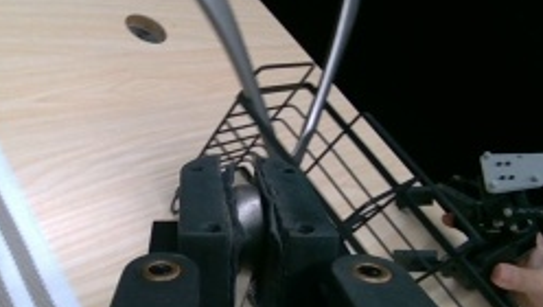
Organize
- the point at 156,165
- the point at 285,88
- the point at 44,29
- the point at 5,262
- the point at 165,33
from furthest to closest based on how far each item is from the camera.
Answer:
1. the point at 165,33
2. the point at 44,29
3. the point at 156,165
4. the point at 285,88
5. the point at 5,262

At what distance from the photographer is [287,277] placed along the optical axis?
0.263 ft

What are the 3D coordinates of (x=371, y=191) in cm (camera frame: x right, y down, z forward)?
(10.9, 4.4, 55.6)

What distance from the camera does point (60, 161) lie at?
0.352 meters

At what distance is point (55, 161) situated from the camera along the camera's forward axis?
0.350 meters

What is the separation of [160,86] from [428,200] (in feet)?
1.051

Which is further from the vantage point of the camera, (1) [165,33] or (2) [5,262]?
(1) [165,33]

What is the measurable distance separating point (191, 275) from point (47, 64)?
40.5 cm

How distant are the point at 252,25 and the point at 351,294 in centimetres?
63.6

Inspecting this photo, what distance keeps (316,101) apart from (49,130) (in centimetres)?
21.2

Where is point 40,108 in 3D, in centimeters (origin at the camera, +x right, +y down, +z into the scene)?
(-19.2, -3.8, 37.5)

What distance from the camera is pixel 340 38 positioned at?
1.150 feet

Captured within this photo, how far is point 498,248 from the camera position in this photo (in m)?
0.462

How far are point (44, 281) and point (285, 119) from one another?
336mm

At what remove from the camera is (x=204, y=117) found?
485mm

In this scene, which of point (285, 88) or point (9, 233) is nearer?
point (9, 233)

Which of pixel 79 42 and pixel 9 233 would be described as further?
pixel 79 42

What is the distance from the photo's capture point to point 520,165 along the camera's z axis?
0.449 metres

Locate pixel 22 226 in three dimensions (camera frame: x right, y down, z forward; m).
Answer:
(-0.169, 0.050, 0.301)

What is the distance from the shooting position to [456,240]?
1.847 ft

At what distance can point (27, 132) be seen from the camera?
0.352m

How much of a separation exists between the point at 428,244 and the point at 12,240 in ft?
1.404

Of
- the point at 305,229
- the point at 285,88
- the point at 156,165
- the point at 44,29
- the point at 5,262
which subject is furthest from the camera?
the point at 44,29
